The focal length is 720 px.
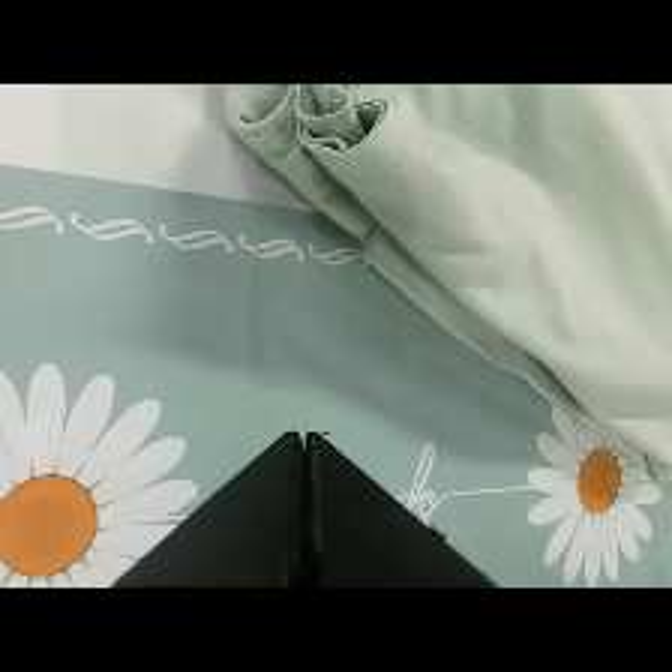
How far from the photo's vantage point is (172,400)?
0.295 m

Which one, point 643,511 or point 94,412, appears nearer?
point 94,412

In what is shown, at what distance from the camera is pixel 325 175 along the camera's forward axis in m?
0.324

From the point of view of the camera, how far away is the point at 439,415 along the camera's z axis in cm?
36.5

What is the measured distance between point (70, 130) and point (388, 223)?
0.451ft

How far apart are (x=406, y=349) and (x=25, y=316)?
0.176 meters

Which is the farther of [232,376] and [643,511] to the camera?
[643,511]

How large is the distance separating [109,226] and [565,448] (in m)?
0.278

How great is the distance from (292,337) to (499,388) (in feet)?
0.419

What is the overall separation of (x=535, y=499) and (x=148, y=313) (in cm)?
23.9

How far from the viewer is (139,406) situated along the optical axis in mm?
288

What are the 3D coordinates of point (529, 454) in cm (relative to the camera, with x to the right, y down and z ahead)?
(11.9, 5.9, 39.6)

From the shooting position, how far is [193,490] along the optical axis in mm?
298

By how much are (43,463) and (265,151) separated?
156 millimetres

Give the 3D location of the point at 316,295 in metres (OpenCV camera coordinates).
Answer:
(0.001, -0.024, 0.329)

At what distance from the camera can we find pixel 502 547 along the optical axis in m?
0.385

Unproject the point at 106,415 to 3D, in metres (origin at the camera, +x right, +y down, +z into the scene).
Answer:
(-0.081, 0.027, 0.282)

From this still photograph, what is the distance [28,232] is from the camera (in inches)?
10.54

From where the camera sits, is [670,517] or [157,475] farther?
[670,517]

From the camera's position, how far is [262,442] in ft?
1.034

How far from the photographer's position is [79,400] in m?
0.276
